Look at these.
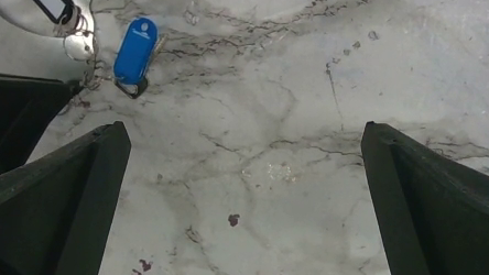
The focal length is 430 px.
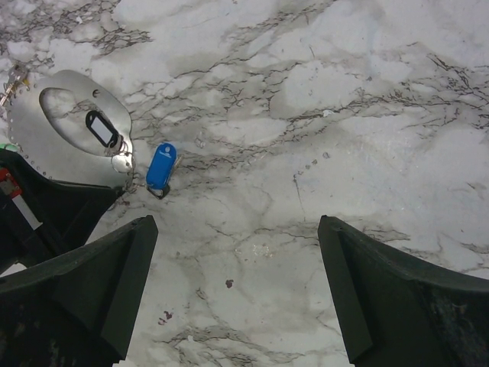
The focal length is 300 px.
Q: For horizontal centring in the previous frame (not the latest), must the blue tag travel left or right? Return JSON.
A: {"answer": "right"}
